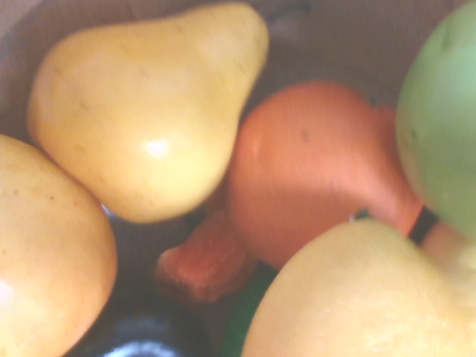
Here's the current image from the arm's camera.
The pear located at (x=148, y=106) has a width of 3 inches.
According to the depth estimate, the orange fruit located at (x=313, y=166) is 8 inches from the camera.
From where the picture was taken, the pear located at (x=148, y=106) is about 7 inches away.
